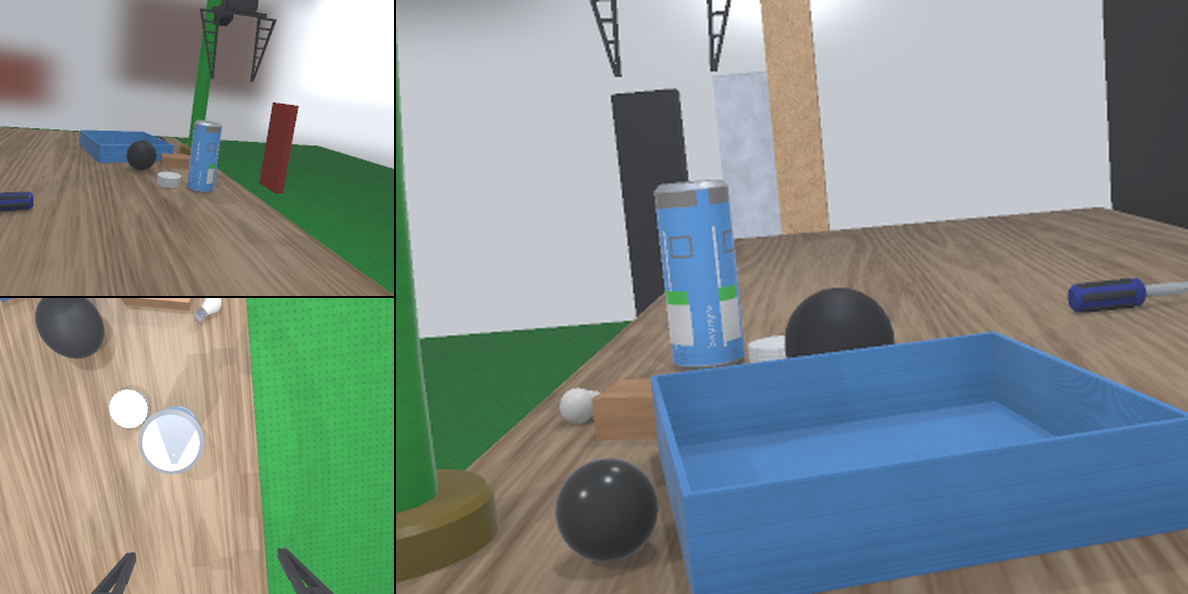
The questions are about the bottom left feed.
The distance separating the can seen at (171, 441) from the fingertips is 9 cm.
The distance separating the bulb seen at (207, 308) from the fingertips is 27 cm.
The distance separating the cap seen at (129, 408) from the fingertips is 22 cm.
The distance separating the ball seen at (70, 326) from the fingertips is 24 cm.
